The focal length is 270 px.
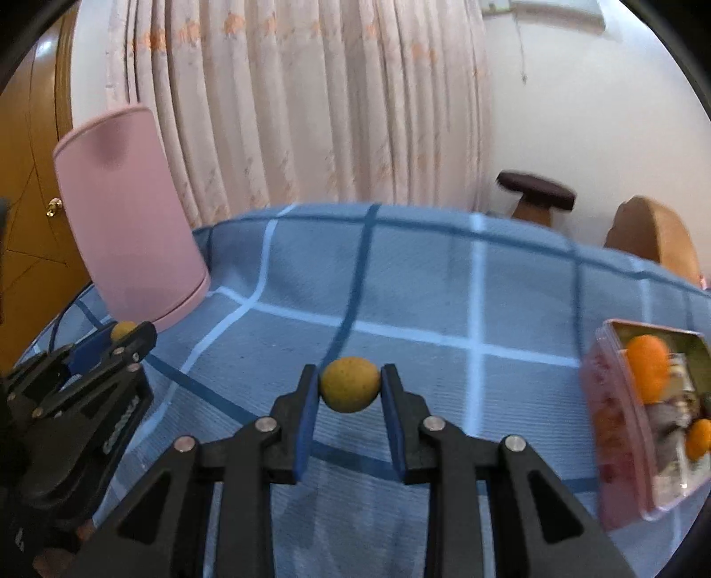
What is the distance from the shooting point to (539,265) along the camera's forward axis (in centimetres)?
19.7

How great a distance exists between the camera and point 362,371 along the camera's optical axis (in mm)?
108

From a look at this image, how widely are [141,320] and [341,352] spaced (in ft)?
0.676

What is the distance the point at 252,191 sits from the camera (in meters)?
0.851

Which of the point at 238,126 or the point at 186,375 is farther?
the point at 238,126

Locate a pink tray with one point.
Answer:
[622,445]

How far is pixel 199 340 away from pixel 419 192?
1.531 meters

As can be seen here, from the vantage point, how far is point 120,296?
0.198 m

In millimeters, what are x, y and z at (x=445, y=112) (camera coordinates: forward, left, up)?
(1356, -636, 1245)

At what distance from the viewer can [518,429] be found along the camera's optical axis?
131mm

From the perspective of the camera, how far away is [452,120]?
4.726 feet

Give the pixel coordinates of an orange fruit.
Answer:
(648,367)

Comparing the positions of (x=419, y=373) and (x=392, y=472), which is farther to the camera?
(x=419, y=373)

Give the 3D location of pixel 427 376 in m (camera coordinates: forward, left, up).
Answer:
(0.173, -0.054, -0.048)

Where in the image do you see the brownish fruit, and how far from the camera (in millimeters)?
(123, 330), 130 millimeters

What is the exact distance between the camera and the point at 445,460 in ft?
0.192

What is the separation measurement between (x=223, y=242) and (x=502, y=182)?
186.4cm

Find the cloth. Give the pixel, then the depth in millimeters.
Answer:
[422,285], 223 millimeters

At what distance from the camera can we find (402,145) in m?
1.173

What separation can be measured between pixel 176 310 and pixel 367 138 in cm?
115.4

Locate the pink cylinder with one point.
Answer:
[129,214]

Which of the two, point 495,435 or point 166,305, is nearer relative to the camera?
point 495,435
